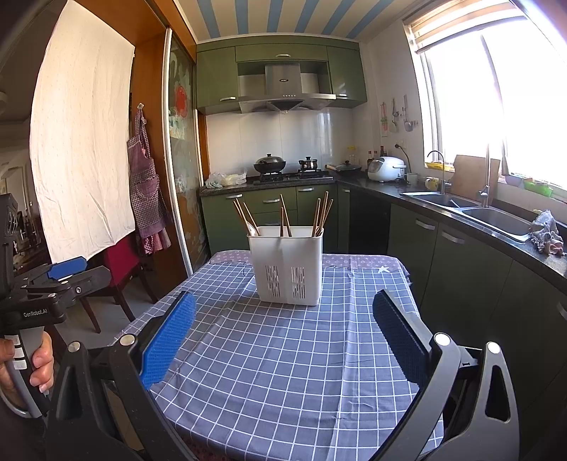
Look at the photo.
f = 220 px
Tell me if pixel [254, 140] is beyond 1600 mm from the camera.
Yes.

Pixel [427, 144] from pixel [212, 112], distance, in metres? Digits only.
2.103

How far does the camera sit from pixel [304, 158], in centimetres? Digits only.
237.4

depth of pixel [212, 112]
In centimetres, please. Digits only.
200.3

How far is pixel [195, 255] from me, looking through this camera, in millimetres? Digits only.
1659

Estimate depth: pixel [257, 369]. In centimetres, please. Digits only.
29.5

